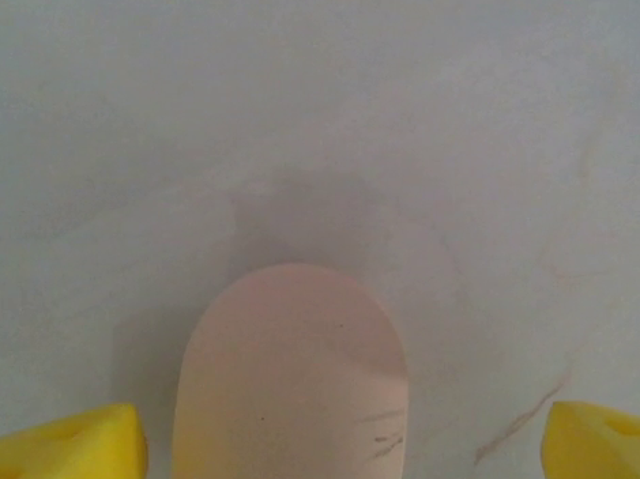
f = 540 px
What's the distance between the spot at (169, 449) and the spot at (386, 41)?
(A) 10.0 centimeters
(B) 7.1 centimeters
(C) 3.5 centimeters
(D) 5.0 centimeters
(A) 10.0 centimeters

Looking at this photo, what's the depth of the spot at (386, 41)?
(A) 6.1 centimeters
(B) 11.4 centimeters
(B) 11.4 centimeters

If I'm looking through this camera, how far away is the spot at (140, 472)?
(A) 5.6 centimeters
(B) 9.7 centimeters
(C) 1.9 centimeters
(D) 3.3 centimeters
(B) 9.7 centimeters

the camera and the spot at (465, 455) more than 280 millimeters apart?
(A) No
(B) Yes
(A) No

